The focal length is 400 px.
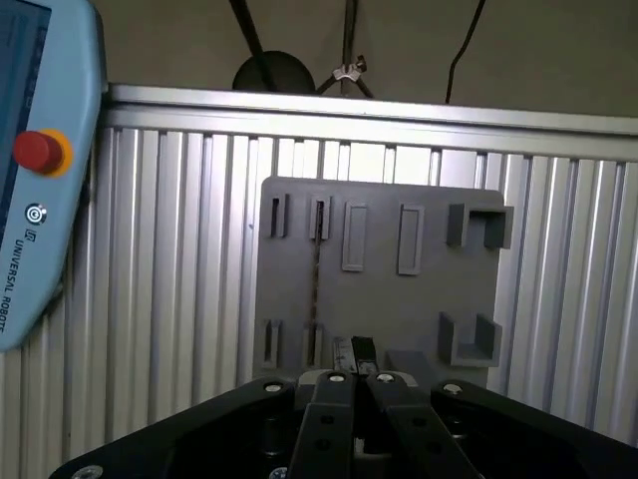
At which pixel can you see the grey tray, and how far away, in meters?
[379, 298], 0.339 meters

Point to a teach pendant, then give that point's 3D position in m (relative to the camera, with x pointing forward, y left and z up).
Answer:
[31, 170], at (0.288, 0.213, 0.054)

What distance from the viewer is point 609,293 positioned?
13.44 inches

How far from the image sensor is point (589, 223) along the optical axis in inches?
13.38

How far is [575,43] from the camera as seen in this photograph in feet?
3.483

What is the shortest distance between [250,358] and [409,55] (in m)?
1.002

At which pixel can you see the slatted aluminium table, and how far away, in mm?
[178, 250], 347 mm

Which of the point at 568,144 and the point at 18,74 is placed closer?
the point at 18,74

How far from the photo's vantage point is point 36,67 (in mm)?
300

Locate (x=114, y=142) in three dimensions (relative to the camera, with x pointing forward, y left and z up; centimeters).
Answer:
(34.3, 18.0, 8.9)

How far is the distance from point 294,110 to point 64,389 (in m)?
0.328

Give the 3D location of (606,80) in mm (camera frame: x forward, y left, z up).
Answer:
(1065, -785, 446)

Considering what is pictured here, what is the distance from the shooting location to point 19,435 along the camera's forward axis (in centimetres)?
36.2

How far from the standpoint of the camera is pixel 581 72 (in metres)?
1.066

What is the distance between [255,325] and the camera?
0.343 m

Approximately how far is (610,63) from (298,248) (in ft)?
3.920

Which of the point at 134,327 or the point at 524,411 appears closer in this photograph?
the point at 524,411

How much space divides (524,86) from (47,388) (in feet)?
4.009

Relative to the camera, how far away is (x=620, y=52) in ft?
3.476

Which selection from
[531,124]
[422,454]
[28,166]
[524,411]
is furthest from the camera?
[531,124]
